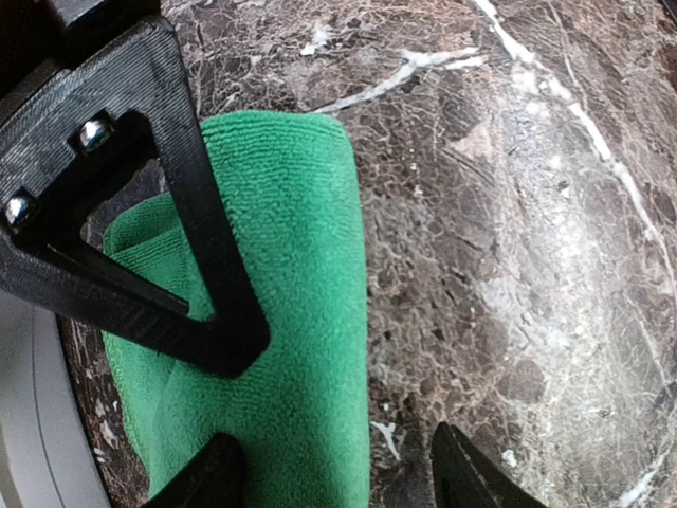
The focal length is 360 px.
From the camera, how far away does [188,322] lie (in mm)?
77

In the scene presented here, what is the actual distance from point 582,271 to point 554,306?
0.016m

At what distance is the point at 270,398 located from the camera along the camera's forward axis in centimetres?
8.4

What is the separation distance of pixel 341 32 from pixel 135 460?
22.7 cm

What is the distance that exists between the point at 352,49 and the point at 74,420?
0.752ft

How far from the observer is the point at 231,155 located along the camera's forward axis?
0.084 meters

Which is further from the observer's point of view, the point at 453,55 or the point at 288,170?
the point at 453,55

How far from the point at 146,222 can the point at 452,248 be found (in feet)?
0.380

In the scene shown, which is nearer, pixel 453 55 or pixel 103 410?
pixel 453 55

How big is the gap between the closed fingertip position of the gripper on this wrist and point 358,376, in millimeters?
22

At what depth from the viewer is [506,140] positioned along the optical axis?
11.3cm

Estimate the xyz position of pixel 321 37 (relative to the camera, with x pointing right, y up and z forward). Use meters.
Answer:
(-0.004, 0.092, 0.135)

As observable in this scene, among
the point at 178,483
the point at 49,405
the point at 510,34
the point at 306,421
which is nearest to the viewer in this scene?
the point at 178,483

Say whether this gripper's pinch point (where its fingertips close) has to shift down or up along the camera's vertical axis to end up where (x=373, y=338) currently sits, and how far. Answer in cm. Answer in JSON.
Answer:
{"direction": "up", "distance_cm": 2.6}

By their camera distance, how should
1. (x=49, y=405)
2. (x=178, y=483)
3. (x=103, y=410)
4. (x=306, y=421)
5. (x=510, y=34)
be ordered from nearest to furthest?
(x=178, y=483) < (x=306, y=421) < (x=510, y=34) < (x=49, y=405) < (x=103, y=410)

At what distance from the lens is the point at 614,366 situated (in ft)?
0.317

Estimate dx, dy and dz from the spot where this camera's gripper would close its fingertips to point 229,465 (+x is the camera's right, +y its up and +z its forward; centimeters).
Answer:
(-2.6, 0.5, -1.9)

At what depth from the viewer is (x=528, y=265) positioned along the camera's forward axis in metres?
0.109

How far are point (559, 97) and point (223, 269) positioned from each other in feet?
0.420

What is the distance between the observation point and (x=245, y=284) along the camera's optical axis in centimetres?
8.1

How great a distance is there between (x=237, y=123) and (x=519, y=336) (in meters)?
0.108

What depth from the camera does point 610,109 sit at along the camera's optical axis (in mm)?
101

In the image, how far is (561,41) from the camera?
107 mm

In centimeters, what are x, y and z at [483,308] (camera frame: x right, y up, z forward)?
(5.1, -1.8, 11.2)

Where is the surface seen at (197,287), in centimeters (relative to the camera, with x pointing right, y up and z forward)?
(-3.2, -0.8, 8.5)

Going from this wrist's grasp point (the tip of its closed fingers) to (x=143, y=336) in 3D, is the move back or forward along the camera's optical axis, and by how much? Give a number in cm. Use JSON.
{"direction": "back", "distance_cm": 2.0}

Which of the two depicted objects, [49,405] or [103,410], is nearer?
[49,405]
